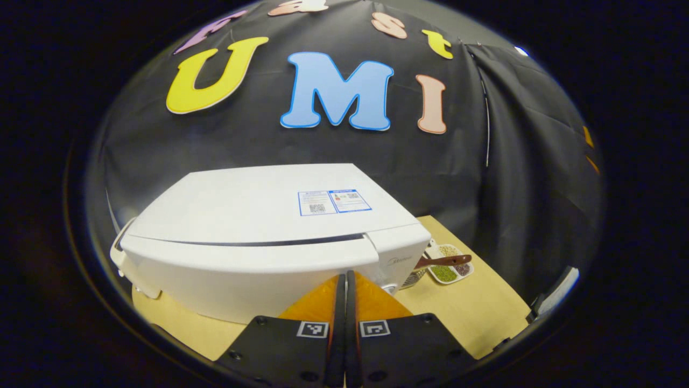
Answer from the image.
The depth of the surface at (424,144) is 0.609 m.
The surface at (306,249) and the surface at (389,189) are 0.545 m apart.
In the real scene, the surface at (424,144) and the surface at (311,120) are separated by 0.447 m, point to point.
Measured from the camera, the closer of the surface at (389,189) and the surface at (317,136) is the surface at (317,136).
Seen from the camera, the surface at (311,120) lies at a depth of 0.459 m.
